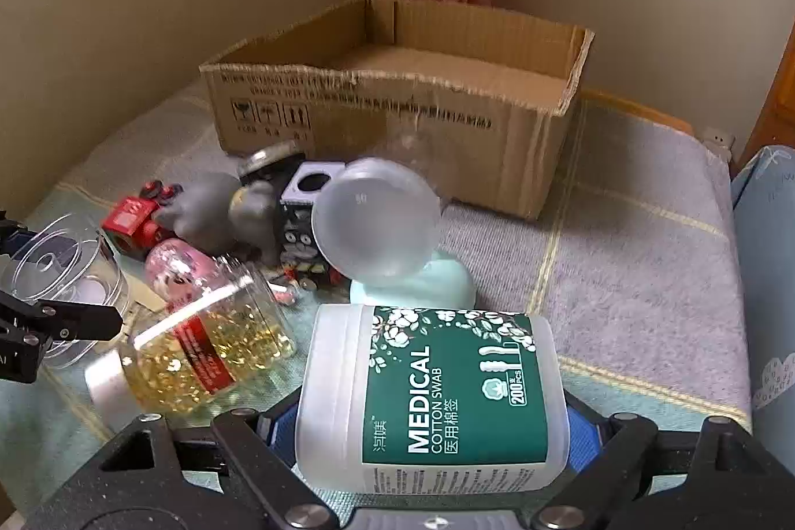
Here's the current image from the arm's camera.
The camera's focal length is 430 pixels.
[request] What width must the gripper clear to close on the white cotton swab jar at (416, 402)?
[reply] About 7.2 centimeters
[request] how far apart the cardboard box at (487, 79) and the white cotton swab jar at (416, 402)
[reply] About 36.1 centimeters
[request] ok so the cardboard box at (487, 79) and the white cotton swab jar at (416, 402), which one is further away from the camera in this shot
[reply] The cardboard box
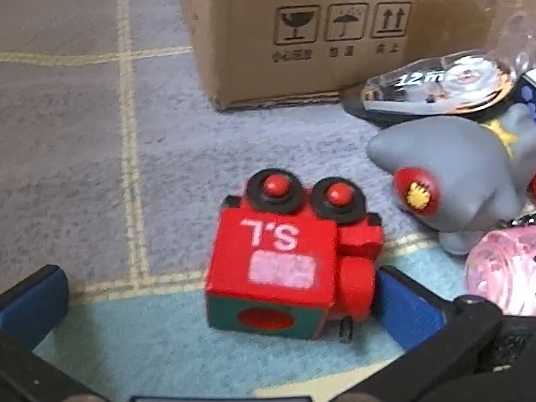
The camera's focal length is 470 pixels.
[request] What width must the gripper clear to close on the red toy train?
[reply] About 4.8 centimeters
[request] how far apart the red toy train at (293, 252) and the cardboard box at (282, 26)
[reply] About 10.4 centimeters
[request] ok so the cardboard box and the red toy train, which one is further away from the camera in this shot
[reply] The cardboard box
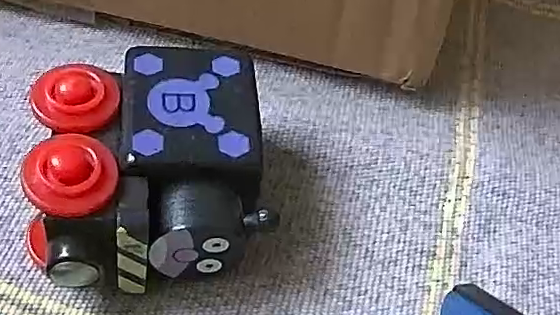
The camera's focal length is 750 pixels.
[request] What width must the gripper clear to close on the small black toy train?
[reply] About 4.7 centimeters
